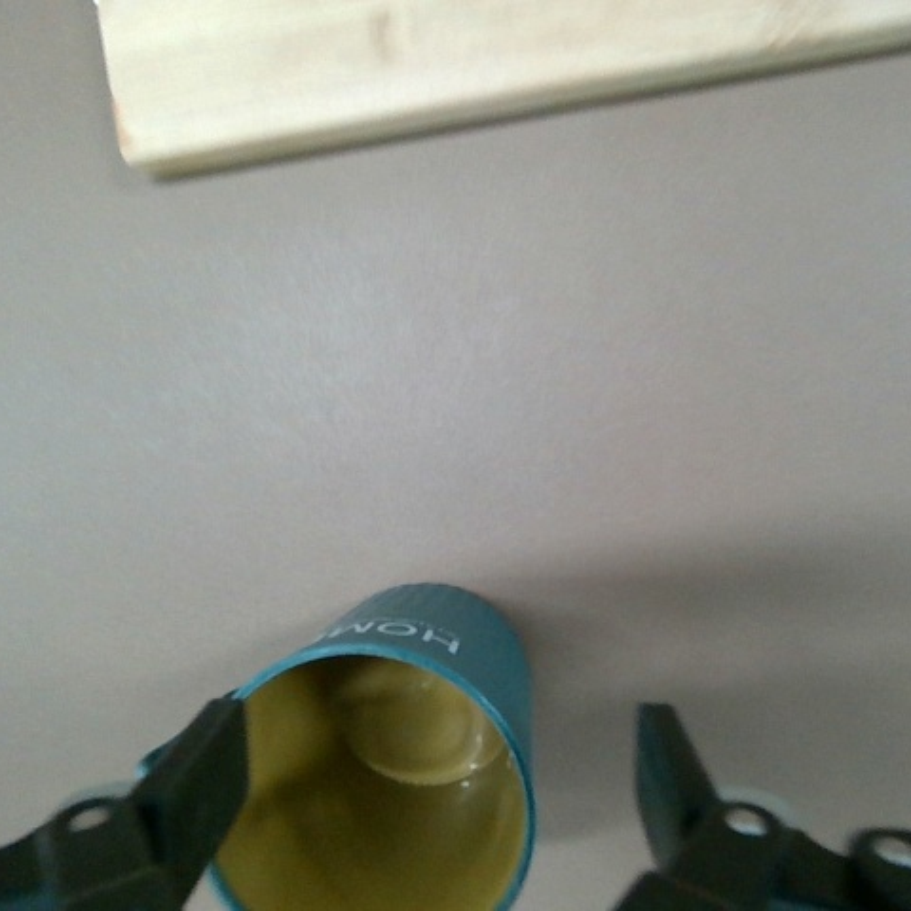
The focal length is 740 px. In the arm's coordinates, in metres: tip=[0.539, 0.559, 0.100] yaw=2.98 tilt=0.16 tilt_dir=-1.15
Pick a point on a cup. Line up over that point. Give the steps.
Cup: at (399, 762)
Where the gripper would land: (491, 626)
Error right in the picture ~ -0.033 m
Error up in the picture ~ -0.047 m
Picture right, in the arm's axes = (cos(yaw), sin(yaw)) = (cos(2.98), sin(2.98)) = (-0.987, 0.161)
Picture up, in the arm's axes = (-sin(yaw), cos(yaw)) = (-0.161, -0.987)
Move = error right * picture right + error up * picture up = -0.033 * (-0.987, 0.161) + (-0.047) * (-0.161, -0.987) = (0.040, 0.041) m
New position = tip + move = (0.539, 0.559) + (0.040, 0.041) = (0.579, 0.600) m
Length of the move = sqrt(0.040**2 + 0.041**2) = 0.057 m
Lined up to begin with (within 0.02 m)? 0.057 >= 0.02, so no
